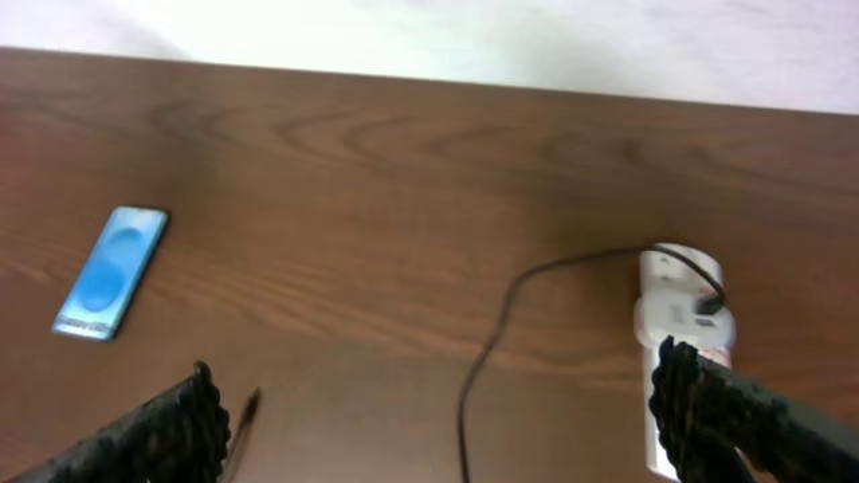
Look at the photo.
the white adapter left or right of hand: right
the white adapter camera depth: 0.40 meters
